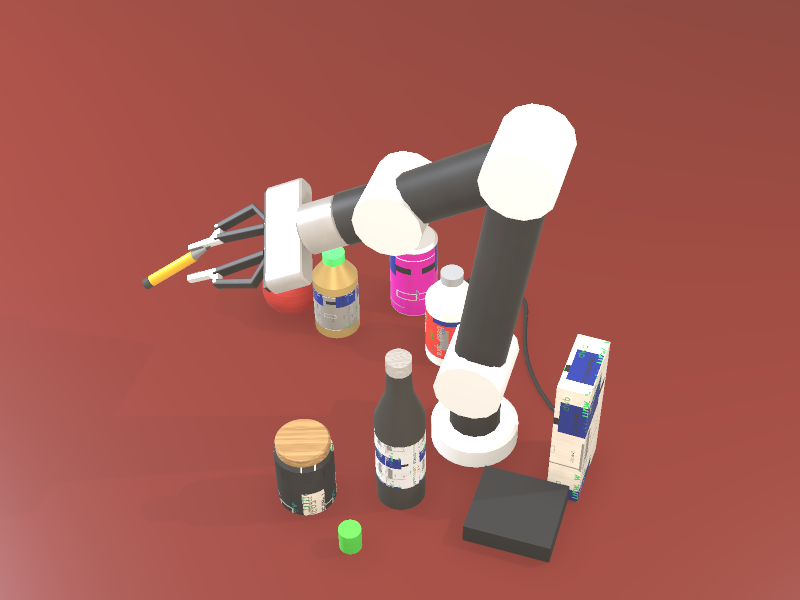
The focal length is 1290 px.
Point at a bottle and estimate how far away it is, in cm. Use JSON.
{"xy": [336, 295], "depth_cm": 171.8}
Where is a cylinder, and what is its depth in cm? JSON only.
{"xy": [350, 536], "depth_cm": 148.9}
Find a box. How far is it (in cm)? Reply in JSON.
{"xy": [516, 513], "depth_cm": 151.4}
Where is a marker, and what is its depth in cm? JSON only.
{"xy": [173, 268], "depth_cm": 159.1}
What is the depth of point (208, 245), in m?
1.587
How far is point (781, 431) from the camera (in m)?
1.638
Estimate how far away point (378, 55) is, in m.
2.295
